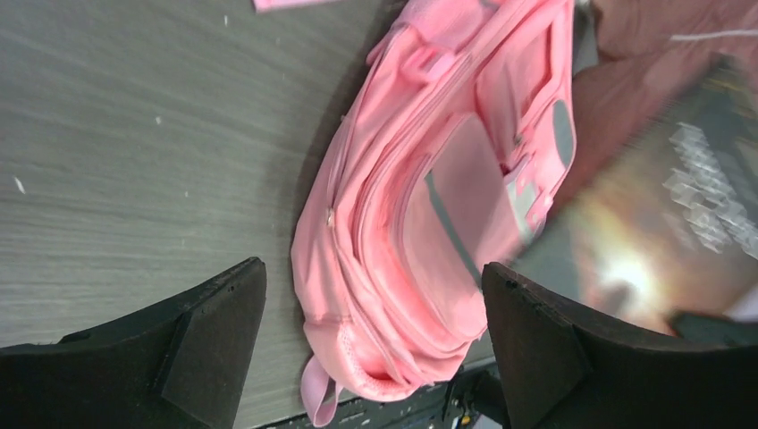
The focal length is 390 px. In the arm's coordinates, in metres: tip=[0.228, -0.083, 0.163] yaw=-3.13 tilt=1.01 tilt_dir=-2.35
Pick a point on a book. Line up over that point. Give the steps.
Book: at (643, 250)
Where the gripper would land: (203, 209)
Error right in the image ≈ 0.213 m
Error up in the image ≈ -0.034 m
Image right, in the arm's axes = (cos(yaw), sin(yaw)) = (cos(-3.13), sin(-3.13)) = (-1.000, -0.012)
Image up, in the arm's axes = (-sin(yaw), cos(yaw)) = (0.012, -1.000)
Move = error right * image right + error up * image up = 0.213 * (-1.000, -0.012) + (-0.034) * (0.012, -1.000) = (-0.213, 0.031) m
Target = tip + move = (0.228, -0.083) + (-0.213, 0.031) = (0.015, -0.052) m
Distance to move = sqrt((-0.213)^2 + 0.031^2) = 0.215 m
Lined up already (within 0.02 m)? 0.215 >= 0.02, so no
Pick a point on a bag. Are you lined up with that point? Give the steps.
Bag: at (449, 160)
Where the gripper would land: (203, 209)
Error right in the image ≈ 0.165 m
Error up in the image ≈ 0.024 m
Image right, in the arm's axes = (cos(yaw), sin(yaw)) = (cos(-3.13), sin(-3.13)) = (-1.000, -0.012)
Image up, in the arm's axes = (-sin(yaw), cos(yaw)) = (0.012, -1.000)
Move = error right * image right + error up * image up = 0.165 * (-1.000, -0.012) + 0.024 * (0.012, -1.000) = (-0.165, -0.026) m
Target = tip + move = (0.228, -0.083) + (-0.165, -0.026) = (0.063, -0.109) m
Distance to move = sqrt((-0.165)^2 + (-0.026)^2) = 0.167 m
Lined up (within 0.02 m)? 0.167 >= 0.02, so no
